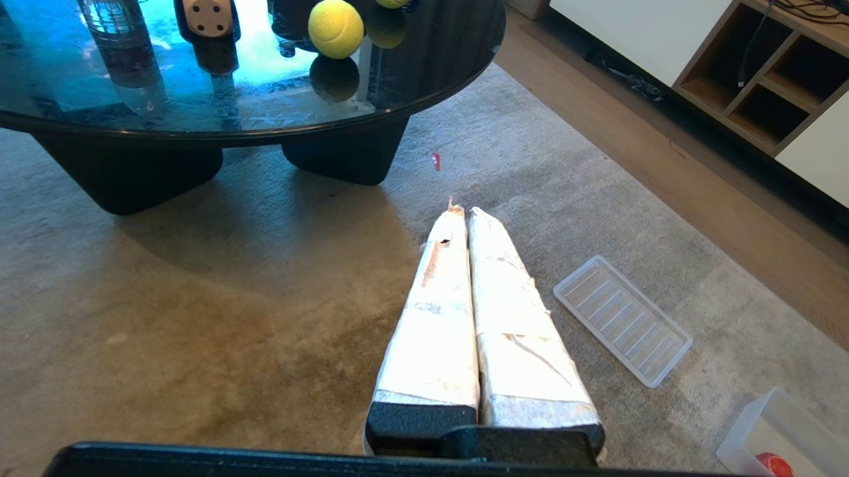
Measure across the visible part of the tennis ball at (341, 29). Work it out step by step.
True span ≈ 6.5 cm
Endpoints: (308, 29), (363, 29)
Apparent span = 363 - 308 = 55 px
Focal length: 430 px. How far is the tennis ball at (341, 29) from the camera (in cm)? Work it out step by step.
Depth = focal length · true span / apparent span = 430 · 6.5 / 55 = 50.8 cm
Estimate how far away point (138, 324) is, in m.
0.717
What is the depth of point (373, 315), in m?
0.812
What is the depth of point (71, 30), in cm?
47.5
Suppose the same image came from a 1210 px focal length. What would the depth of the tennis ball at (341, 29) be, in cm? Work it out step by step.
Depth = focal length · true span / apparent span = 1210 · 6.5 / 55 = 143.0 cm
